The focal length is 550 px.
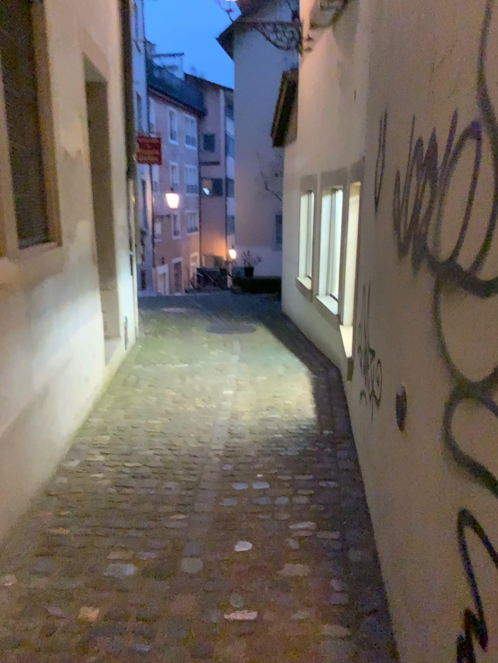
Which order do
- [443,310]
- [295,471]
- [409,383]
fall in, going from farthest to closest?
[295,471], [409,383], [443,310]

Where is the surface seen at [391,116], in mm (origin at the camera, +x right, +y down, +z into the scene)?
(548, -794, 2096)

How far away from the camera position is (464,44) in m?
1.08

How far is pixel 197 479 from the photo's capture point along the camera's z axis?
9.07ft

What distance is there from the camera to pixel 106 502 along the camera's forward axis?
2506 mm

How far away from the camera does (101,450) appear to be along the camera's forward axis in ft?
10.2

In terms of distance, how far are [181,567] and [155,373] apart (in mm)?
2844

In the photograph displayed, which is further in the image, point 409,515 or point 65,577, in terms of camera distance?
point 65,577

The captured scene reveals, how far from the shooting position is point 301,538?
219 centimetres

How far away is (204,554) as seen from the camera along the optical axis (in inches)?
82.8

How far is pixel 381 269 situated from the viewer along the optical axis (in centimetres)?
226

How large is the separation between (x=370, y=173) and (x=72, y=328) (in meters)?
1.96

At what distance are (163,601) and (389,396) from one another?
3.39 feet

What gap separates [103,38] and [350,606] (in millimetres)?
4585

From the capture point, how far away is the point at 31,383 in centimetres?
248

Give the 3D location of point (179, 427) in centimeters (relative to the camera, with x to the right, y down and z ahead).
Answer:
(-44, 66, 352)

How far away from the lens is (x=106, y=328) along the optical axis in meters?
4.56

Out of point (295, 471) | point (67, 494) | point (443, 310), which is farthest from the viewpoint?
point (295, 471)

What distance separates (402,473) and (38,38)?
8.63 ft

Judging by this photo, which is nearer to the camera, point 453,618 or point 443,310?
point 453,618

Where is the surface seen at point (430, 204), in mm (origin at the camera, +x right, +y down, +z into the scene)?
(452, -297, 1360)

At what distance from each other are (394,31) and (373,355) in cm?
128
